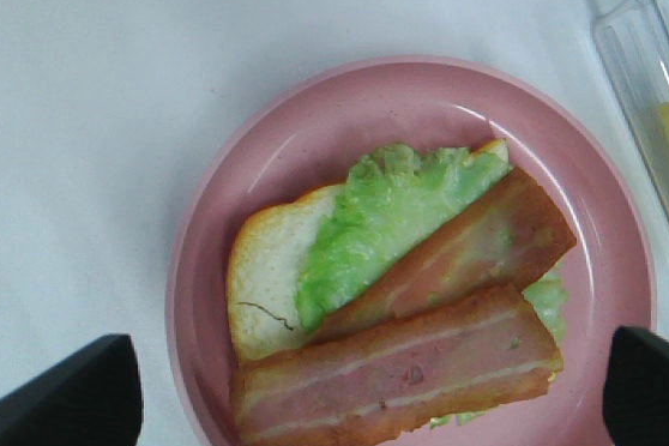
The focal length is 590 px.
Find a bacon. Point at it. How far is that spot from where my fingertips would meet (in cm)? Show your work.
Where the fingertips would meet: at (372, 372), depth ≈ 12.1 cm
Bacon: at (480, 351), depth ≈ 24.4 cm
Forward = object depth − fingertip depth = 24.4 − 12.1 = 12.3 cm
Right of the fingertips ≈ 4.4 cm
Down from the fingertips ≈ 2.4 cm
Straight-line distance = √(forward² + right² + down²) = √(12.3² + 4.4² + 2.4²) = 13.3 cm
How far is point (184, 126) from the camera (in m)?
0.253
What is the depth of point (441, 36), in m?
0.278
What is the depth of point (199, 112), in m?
0.255
